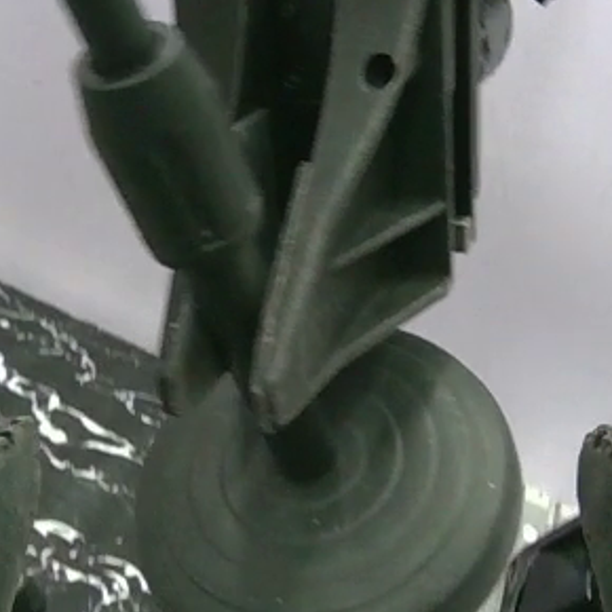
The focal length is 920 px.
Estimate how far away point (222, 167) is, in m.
0.162
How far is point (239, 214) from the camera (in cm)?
16.9
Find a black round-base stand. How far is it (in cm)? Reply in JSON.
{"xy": [321, 572], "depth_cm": 22.6}
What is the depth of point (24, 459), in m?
0.147
